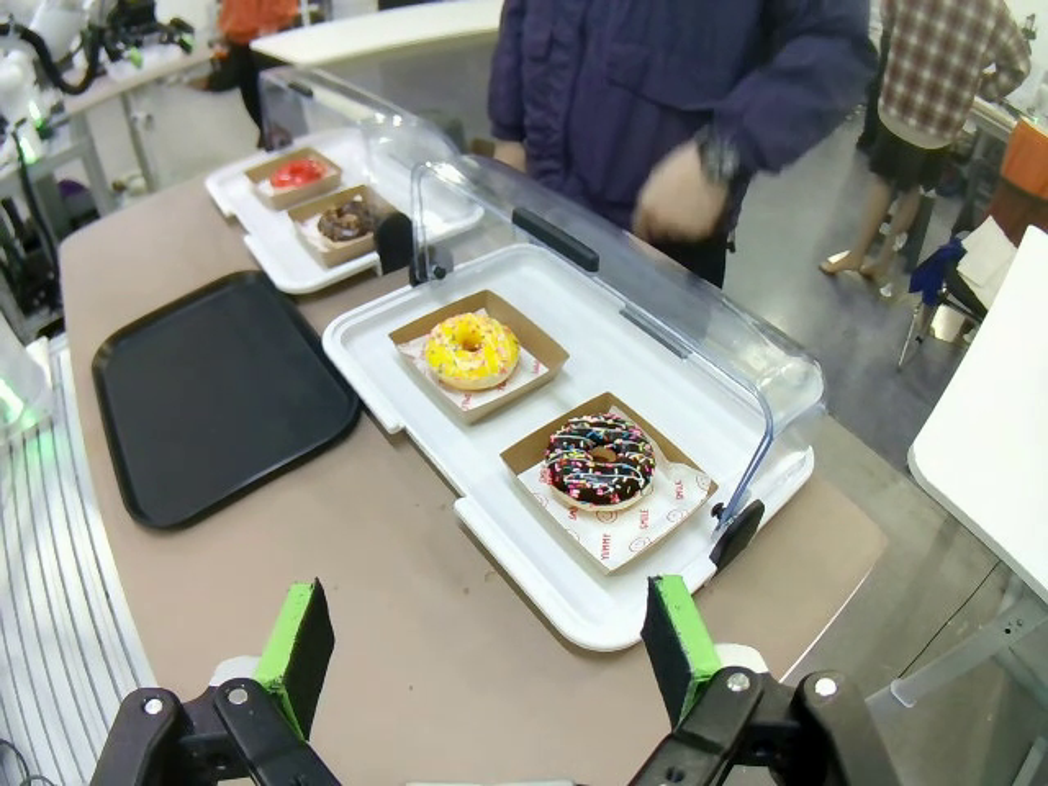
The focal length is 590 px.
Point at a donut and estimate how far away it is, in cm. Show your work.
Pixel: (470, 351)
Endpoints: (424, 352), (518, 352)
Apparent size = 518 - 424 = 94 px
True size ≈ 9.2 cm
Depth = focal length × true size / apparent size = 590 × 9.2 / 94 = 57.7 cm
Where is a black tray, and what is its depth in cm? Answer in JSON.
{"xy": [220, 388], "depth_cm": 58.5}
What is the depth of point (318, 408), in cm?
56.9
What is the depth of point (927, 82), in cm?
153.8
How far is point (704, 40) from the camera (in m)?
0.598
